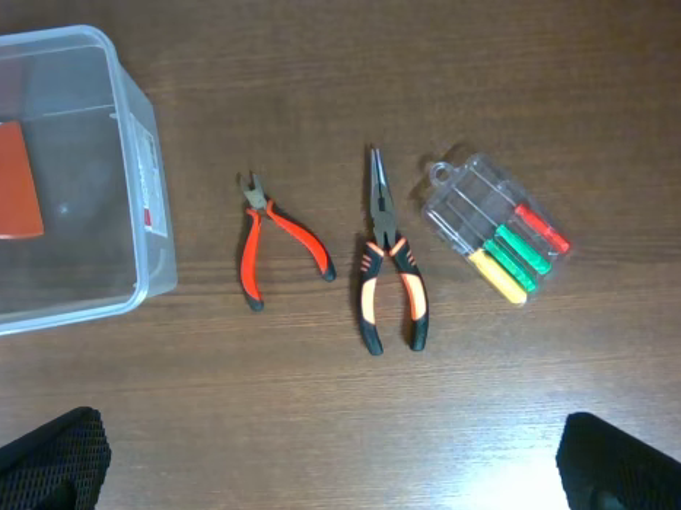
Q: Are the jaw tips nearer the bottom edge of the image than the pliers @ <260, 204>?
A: Yes.
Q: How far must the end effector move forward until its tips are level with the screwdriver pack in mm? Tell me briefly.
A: Approximately 302 millimetres.
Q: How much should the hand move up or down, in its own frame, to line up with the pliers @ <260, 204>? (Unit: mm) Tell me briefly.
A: Move 49 millimetres down.
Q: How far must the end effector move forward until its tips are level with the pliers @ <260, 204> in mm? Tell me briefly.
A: Approximately 301 millimetres.
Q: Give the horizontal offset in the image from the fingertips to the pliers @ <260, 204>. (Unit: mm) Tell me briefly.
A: Maybe 62 millimetres left.
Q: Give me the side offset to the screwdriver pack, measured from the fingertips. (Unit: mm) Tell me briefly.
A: Probably 124 millimetres right.
